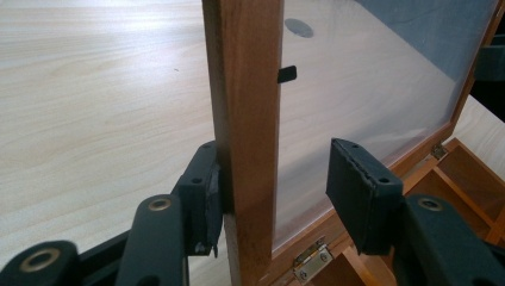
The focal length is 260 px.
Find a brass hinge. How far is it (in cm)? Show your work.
Position in the image: (311, 261)
Edges: (304, 253), (319, 271)
Size in pixels = √((319 − 304)² + (271 − 253)²) = 23 px
True size ≈ 1.0 cm
Distance from the camera = focal length × true size / size in pixels = 260 × 1.0 / 23 = 11.3 cm
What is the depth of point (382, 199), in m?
0.068
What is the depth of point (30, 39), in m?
0.223
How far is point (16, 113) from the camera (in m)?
0.182
